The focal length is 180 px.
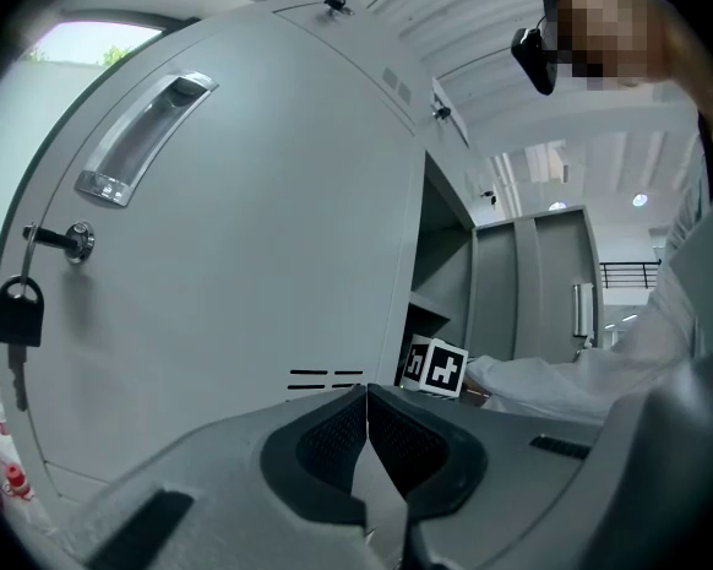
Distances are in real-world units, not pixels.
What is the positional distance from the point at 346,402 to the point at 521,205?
604.0cm

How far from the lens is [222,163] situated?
0.09m

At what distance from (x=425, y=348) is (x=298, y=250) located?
0.638 ft

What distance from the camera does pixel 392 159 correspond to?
0.621 feet

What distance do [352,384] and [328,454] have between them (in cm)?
8.0

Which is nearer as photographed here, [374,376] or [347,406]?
[347,406]

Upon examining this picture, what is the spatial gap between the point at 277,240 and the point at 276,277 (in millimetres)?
23

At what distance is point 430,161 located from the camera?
26.5 cm

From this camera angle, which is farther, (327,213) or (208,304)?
(327,213)

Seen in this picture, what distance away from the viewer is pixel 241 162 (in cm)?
9.3

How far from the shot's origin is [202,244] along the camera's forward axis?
0.267ft

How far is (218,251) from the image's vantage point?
0.09 metres

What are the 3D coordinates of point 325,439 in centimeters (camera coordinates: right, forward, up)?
(-1.3, 6.3, -6.5)

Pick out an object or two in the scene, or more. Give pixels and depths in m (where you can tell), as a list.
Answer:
- closed door (243,251): 0.096 m
- key (16,318)

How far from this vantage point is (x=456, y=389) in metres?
0.20

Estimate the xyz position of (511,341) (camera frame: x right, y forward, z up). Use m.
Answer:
(0.288, 0.274, -0.102)

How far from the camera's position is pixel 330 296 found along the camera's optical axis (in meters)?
0.13

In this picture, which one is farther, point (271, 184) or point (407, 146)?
point (407, 146)
